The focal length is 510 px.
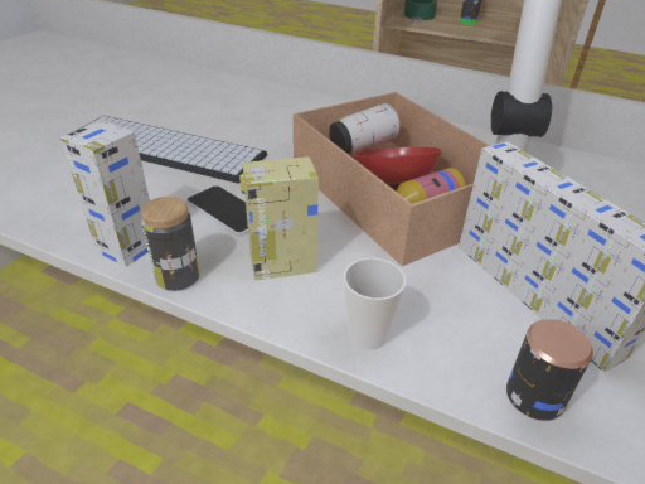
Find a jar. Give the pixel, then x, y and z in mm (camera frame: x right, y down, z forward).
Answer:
(365, 129), at (86, -221, 1006)

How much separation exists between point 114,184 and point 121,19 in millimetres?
1097

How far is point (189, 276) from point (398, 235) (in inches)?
13.19

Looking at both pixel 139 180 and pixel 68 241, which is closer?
pixel 139 180

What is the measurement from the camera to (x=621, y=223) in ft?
2.046

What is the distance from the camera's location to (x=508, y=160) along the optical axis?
745mm

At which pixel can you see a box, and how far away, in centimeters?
[282,216], 75.3 centimeters

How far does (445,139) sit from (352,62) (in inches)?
17.21

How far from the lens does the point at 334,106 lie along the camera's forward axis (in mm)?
1069

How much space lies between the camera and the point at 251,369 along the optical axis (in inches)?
62.66

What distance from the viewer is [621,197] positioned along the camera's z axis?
3.412ft

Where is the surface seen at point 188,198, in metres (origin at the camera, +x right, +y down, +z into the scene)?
(-0.254, -0.082, 0.984)

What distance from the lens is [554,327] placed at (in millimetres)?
600

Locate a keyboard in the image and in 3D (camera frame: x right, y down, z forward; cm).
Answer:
[189,150], at (-28.5, -19.6, 111.5)

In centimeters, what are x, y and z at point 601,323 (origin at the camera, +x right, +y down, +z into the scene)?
(37.0, 10.8, 66.5)

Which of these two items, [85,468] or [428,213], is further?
[85,468]

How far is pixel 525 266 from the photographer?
76.0 cm

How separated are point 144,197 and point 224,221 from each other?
0.157 meters

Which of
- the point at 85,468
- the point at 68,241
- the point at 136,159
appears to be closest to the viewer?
the point at 136,159

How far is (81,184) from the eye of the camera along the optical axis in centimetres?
77.3
